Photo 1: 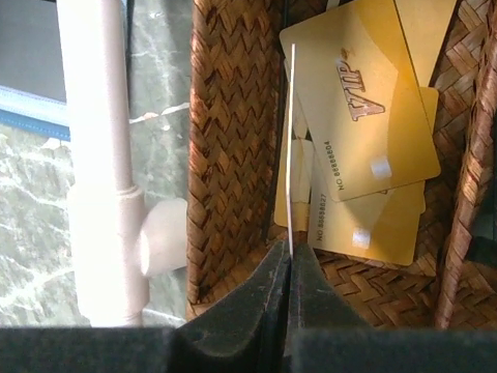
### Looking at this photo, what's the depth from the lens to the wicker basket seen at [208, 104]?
I'd say 164 millimeters.

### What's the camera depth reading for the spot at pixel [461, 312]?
Estimated at 188 millimeters.

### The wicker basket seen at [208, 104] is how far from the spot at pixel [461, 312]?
~140 millimeters

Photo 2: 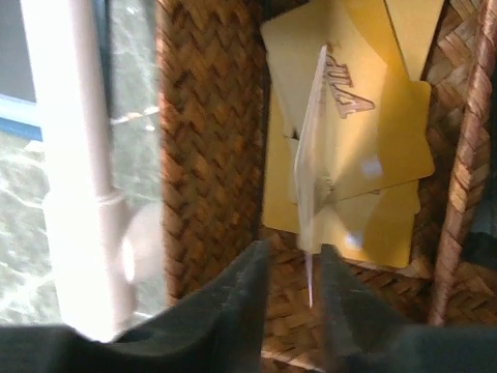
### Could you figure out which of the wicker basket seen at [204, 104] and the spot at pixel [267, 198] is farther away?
It would be the spot at pixel [267, 198].

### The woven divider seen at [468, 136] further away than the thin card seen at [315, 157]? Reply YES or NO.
NO

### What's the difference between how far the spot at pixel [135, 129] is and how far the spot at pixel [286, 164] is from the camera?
That's about 37 millimeters.

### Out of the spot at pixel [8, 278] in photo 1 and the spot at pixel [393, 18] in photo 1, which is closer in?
The spot at pixel [393, 18] in photo 1 is the nearer one.

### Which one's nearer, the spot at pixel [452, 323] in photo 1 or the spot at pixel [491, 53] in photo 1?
Closer: the spot at pixel [491, 53] in photo 1

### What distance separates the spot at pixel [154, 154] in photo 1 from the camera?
Roughly 266 millimeters from the viewpoint.

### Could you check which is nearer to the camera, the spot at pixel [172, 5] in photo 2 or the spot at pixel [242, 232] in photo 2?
The spot at pixel [172, 5] in photo 2 is nearer the lens.

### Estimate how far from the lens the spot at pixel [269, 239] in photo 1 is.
Roughly 242 millimeters from the viewpoint.

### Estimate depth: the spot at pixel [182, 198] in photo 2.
That's 163 millimeters.

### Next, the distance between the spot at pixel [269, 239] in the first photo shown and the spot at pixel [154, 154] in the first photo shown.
It comes to 83 millimeters.

